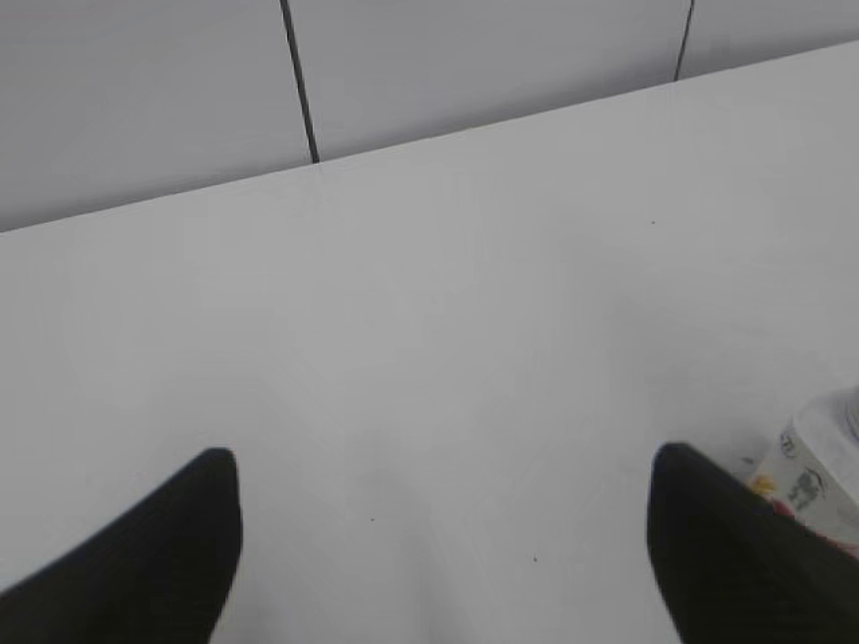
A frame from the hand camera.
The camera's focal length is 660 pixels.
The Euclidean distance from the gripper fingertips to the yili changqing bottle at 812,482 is 8.7 in.
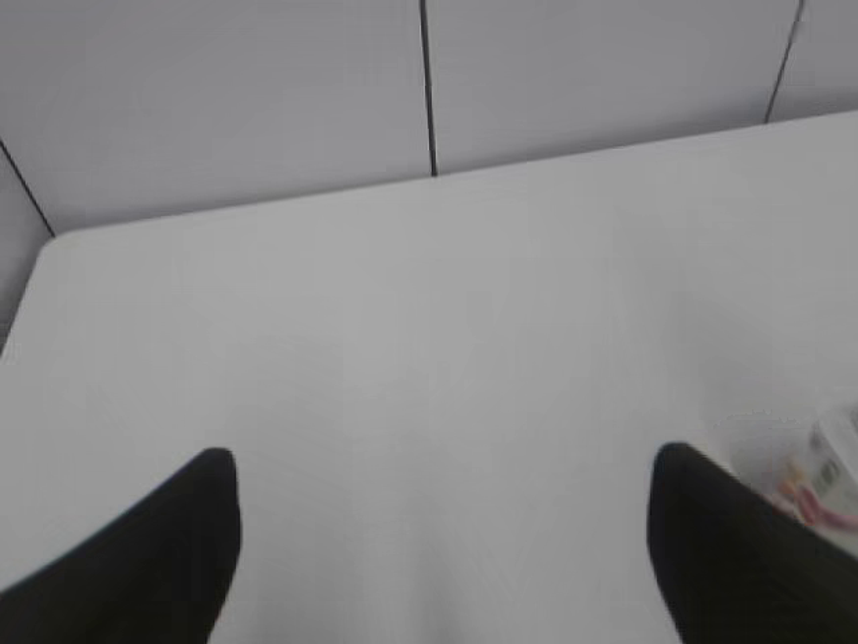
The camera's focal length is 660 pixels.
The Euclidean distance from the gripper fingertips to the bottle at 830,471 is 12.1 in.
